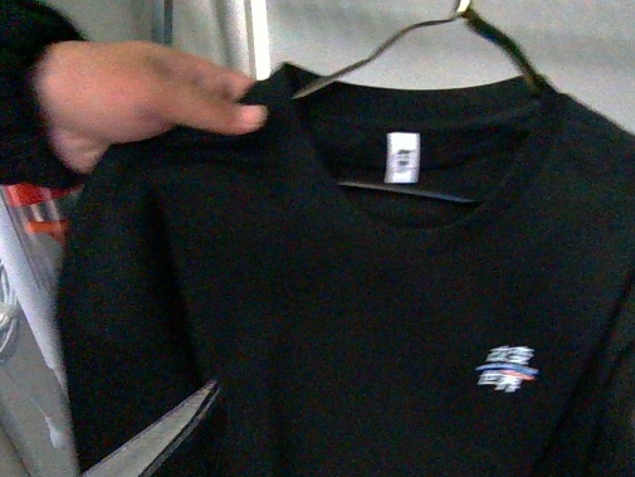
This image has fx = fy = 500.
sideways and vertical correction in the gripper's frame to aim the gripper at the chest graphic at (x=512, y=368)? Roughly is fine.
right 3 inches, down 6 inches
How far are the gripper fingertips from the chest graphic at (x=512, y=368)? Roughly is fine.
10 inches
